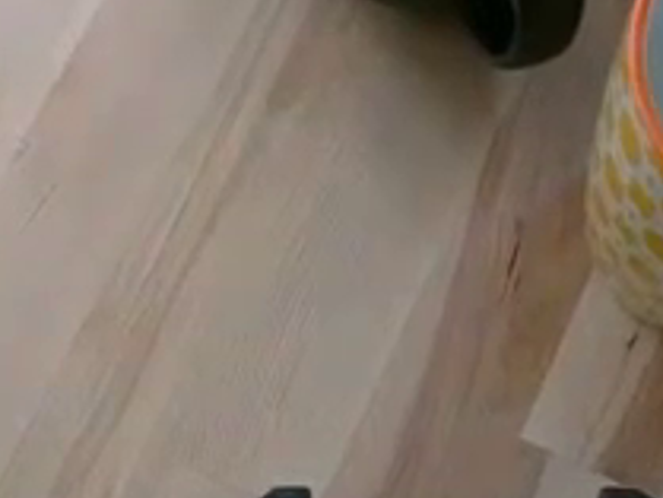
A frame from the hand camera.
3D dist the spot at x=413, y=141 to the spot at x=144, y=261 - 9.1 centimeters
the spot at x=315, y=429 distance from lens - 29.7 centimeters
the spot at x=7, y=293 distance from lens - 31.7 centimeters
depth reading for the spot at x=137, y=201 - 32.3 centimeters
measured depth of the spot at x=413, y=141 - 32.4 centimeters
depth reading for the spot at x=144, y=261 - 31.7 centimeters
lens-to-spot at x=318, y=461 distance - 29.5 centimeters
